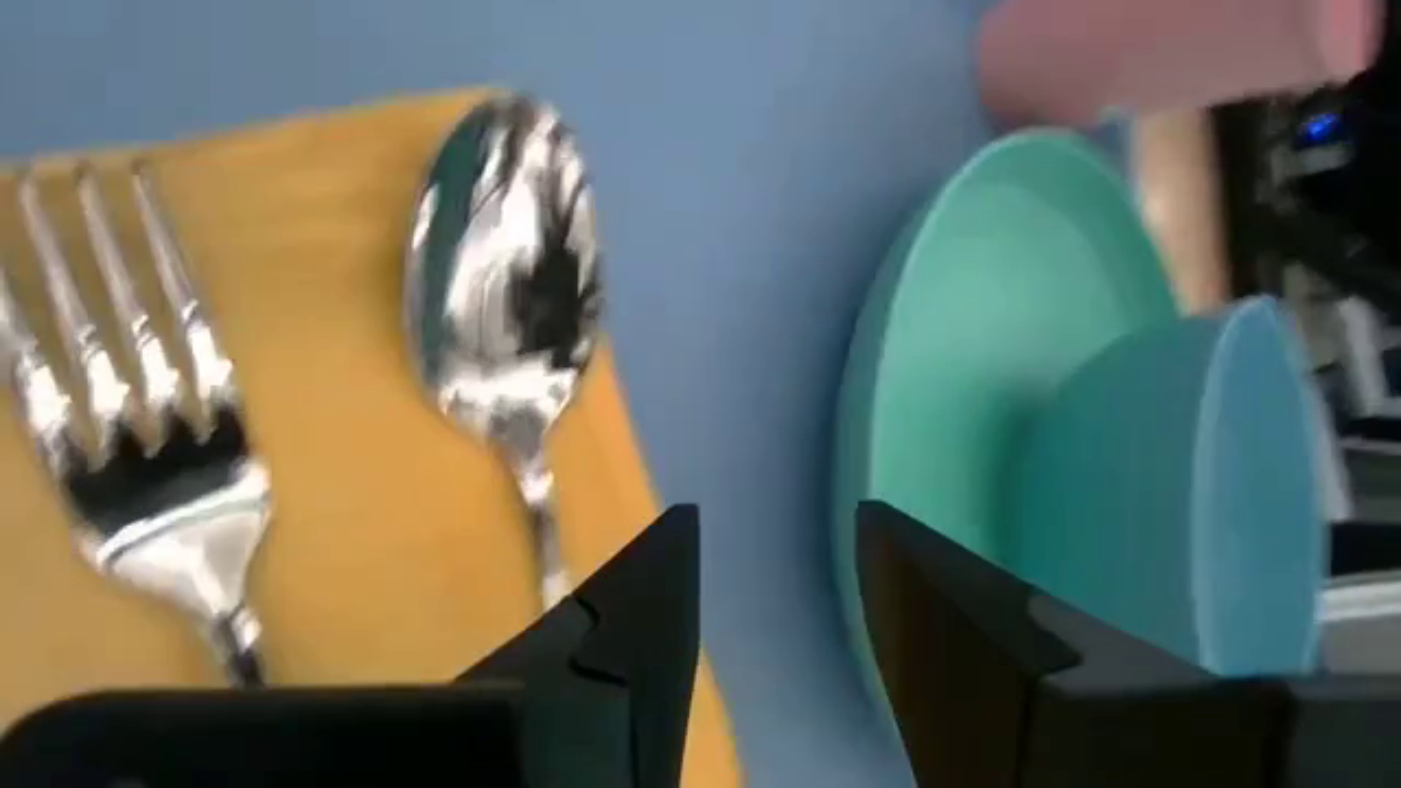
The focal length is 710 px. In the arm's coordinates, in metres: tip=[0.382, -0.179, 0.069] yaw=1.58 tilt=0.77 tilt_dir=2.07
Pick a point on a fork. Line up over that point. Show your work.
Fork: at (132, 416)
Where the gripper would land: (542, 479)
Gap right in the image: about -0.076 m
Gap up in the image: about 0.018 m
Image right, in the arm's axes = (cos(yaw), sin(yaw)) = (cos(1.58), sin(1.58)) = (-0.009, 1.000)
Image up, in the arm's axes = (-sin(yaw), cos(yaw)) = (-1.000, -0.009)
Move = gap right * image right + gap up * image up = -0.076 * (-0.009, 1.000) + 0.018 * (-1.000, -0.009) = (-0.017, -0.076) m
New position = tip + move = (0.382, -0.179) + (-0.017, -0.076) = (0.365, -0.255) m
Distance to move = sqrt((-0.017)^2 + (-0.076)^2) = 0.078 m
Lined up to begin with (within 0.02 m)? 0.078 >= 0.02, so no
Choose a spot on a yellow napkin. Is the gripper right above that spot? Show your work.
Yellow napkin: at (331, 548)
Where the gripper would land: (542, 479)
Gap right in the image: about -0.046 m
Gap up in the image: about -0.010 m
Image right, in the arm's axes = (cos(yaw), sin(yaw)) = (cos(1.58), sin(1.58)) = (-0.009, 1.000)
Image up, in the arm's axes = (-sin(yaw), cos(yaw)) = (-1.000, -0.009)
Move = gap right * image right + gap up * image up = -0.046 * (-0.009, 1.000) + (-0.010) * (-1.000, -0.009) = (0.010, -0.046) m
New position = tip + move = (0.382, -0.179) + (0.010, -0.046) = (0.392, -0.225) m
Distance to move = sqrt(0.010^2 + (-0.046)^2) = 0.047 m
Lined up (within 0.02 m)? 0.047 >= 0.02, so no
